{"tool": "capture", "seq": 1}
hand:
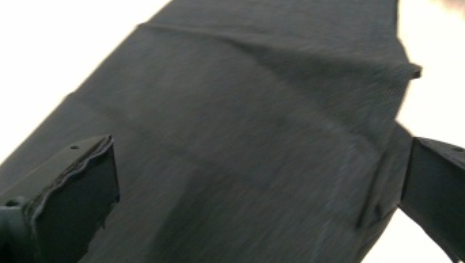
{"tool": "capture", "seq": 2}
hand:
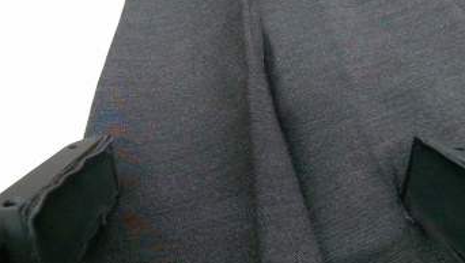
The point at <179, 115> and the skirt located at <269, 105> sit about 3.4 cm from each other.
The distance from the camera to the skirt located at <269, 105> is 11.0 cm.
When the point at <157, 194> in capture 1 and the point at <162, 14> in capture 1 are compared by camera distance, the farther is the point at <162, 14> in capture 1.
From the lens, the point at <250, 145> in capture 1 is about 19.4 cm away.
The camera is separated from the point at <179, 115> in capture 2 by 11.0 cm.
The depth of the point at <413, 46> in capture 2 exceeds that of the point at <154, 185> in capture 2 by 2.5 cm.
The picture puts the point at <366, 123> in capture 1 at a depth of 18.9 cm.
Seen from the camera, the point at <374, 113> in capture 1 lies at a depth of 19.1 cm.
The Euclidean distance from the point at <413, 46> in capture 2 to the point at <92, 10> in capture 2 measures 14.4 cm.
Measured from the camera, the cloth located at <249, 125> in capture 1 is 20.1 cm away.
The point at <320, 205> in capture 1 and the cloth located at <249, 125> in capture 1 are 6.9 cm apart.
